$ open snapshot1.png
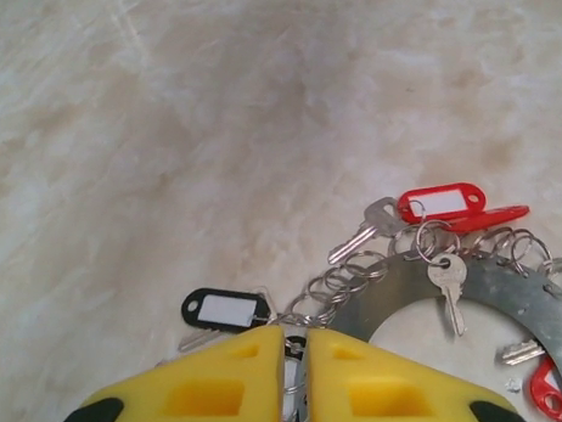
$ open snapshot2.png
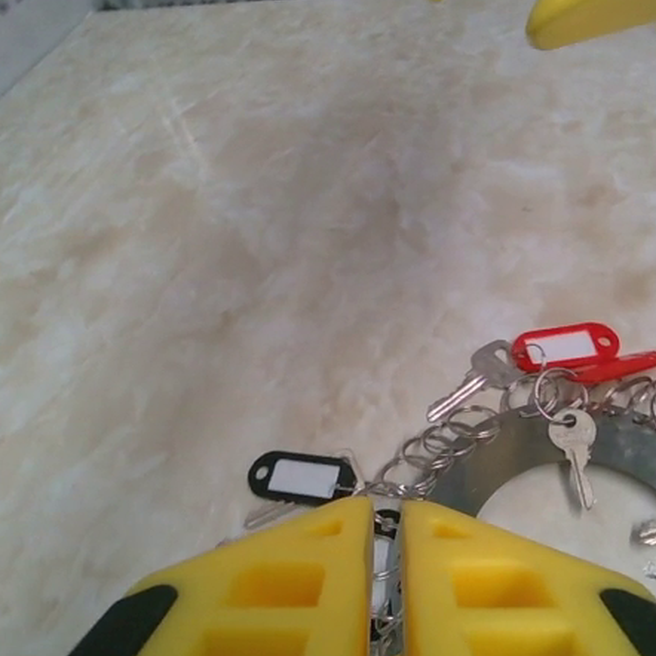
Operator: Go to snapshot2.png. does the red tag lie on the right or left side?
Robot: right
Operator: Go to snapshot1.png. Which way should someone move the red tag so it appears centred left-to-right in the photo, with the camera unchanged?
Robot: left
